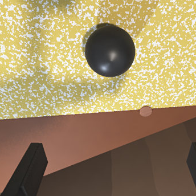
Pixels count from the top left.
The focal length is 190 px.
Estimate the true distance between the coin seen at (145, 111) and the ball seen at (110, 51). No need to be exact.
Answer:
0.14 m.
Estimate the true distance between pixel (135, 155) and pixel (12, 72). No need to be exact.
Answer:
0.59 m.
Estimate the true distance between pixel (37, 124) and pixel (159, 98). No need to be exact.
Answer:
0.20 m.
